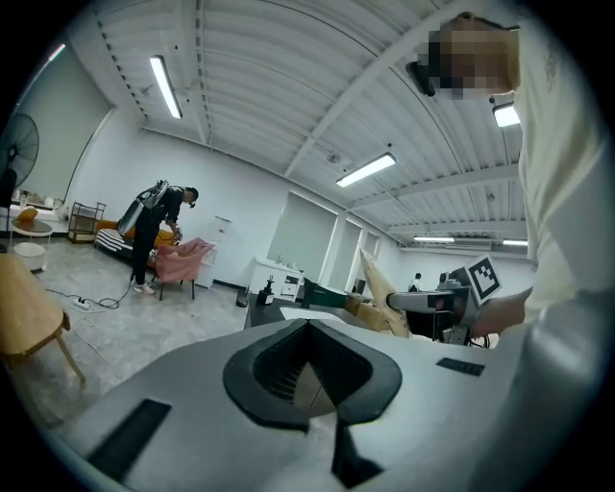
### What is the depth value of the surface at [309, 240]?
3.700 m

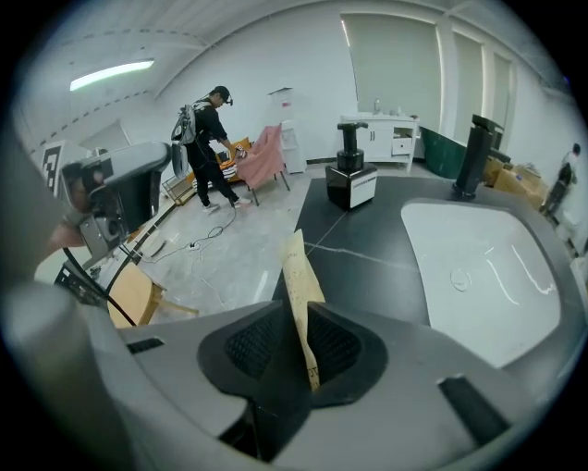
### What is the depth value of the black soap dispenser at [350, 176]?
0.200 m

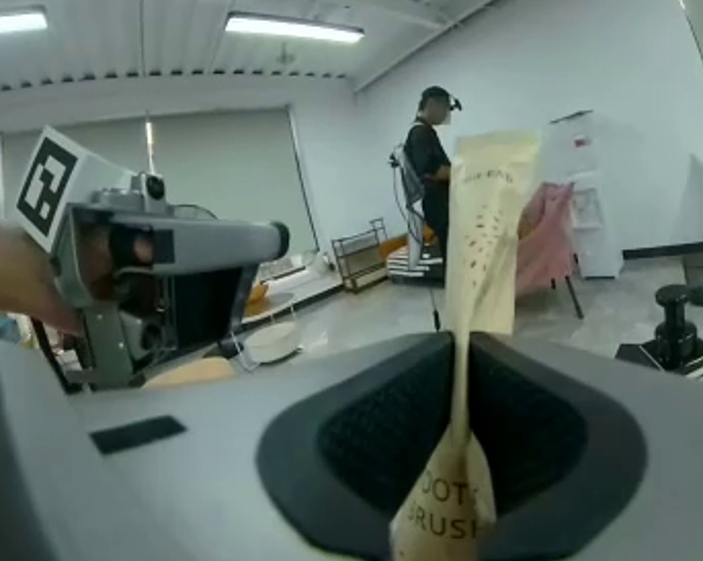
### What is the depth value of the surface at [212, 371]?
1.692 m

